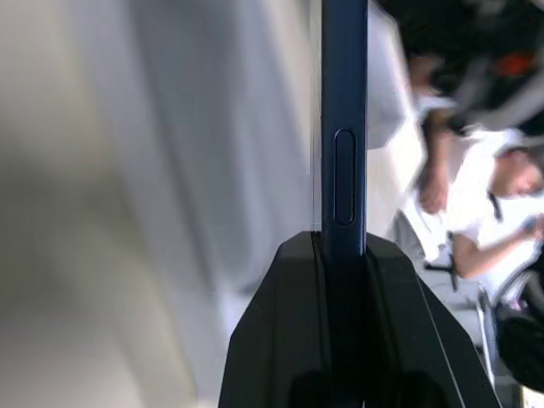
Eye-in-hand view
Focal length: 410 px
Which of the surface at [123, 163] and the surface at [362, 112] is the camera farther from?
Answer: The more distant is the surface at [123, 163].
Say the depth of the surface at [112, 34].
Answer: Estimated at 12.7 cm.
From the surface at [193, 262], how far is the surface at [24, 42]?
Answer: I get 8.0 cm.
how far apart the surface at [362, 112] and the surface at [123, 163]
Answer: Looks like 8.0 cm.
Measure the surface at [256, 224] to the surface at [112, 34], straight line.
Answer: Best guess: 9.0 cm.
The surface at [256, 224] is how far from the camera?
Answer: 18.0 cm or so.
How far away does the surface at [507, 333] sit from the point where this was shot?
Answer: Approximately 32.3 cm.
